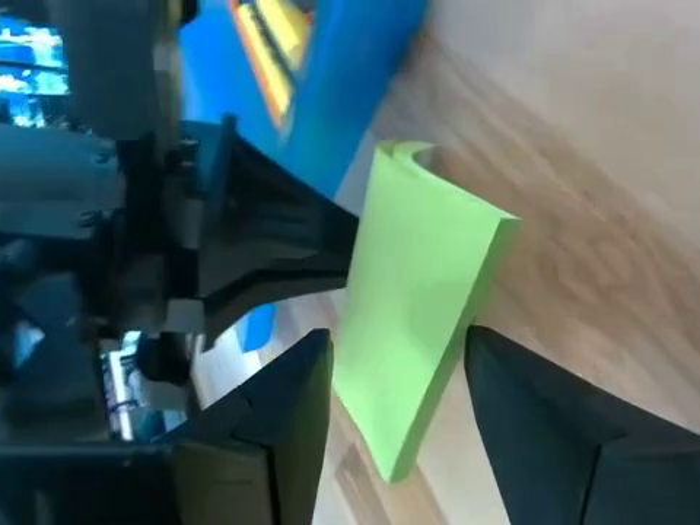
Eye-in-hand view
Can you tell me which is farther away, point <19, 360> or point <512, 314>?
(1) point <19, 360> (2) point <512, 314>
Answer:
2
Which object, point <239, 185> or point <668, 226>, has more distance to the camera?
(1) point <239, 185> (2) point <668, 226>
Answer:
1
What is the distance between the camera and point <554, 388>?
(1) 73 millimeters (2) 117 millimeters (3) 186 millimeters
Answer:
1
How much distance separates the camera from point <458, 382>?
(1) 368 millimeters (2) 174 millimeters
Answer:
2
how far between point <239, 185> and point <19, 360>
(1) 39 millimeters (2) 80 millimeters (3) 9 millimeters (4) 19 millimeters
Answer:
2
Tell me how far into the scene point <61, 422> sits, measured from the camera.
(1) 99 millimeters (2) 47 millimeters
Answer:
1
